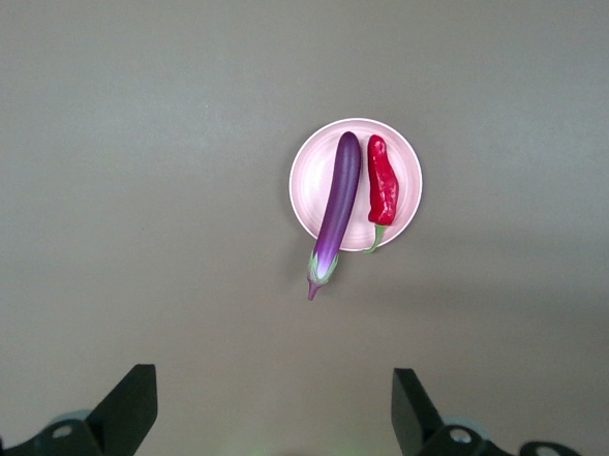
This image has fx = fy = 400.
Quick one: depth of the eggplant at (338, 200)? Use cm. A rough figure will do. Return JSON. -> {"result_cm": 57}
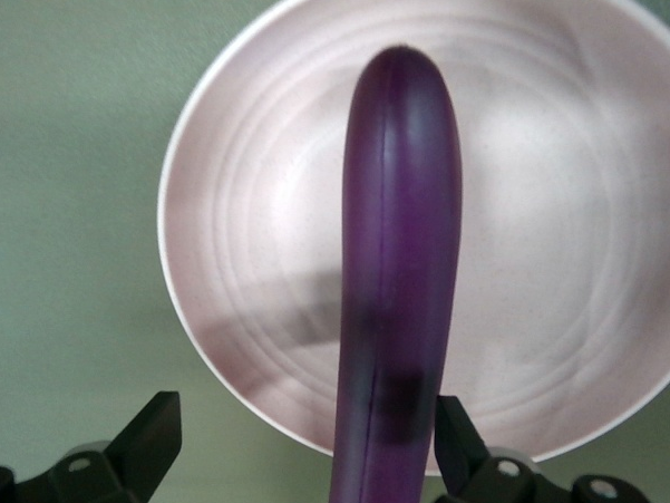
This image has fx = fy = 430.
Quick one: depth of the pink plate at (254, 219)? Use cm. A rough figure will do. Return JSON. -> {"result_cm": 17}
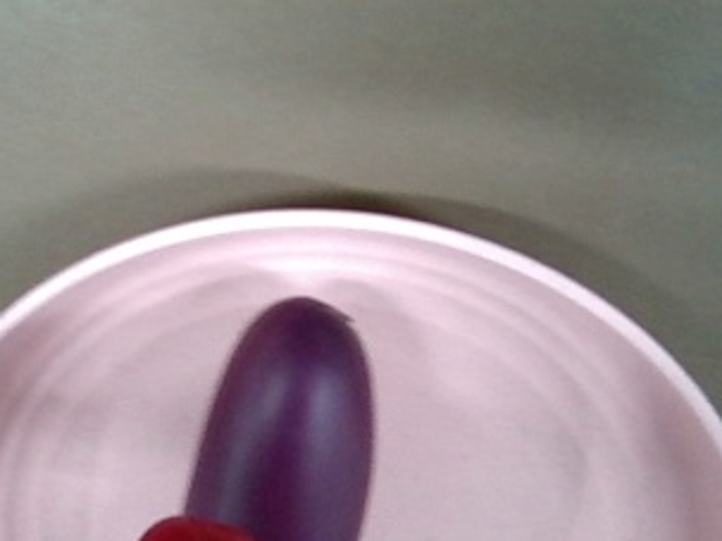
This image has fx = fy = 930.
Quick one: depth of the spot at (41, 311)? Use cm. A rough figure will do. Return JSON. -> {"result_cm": 18}
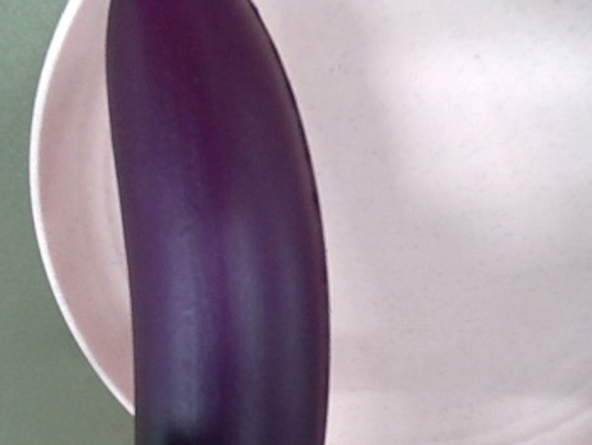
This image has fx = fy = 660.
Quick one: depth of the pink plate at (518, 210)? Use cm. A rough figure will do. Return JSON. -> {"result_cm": 18}
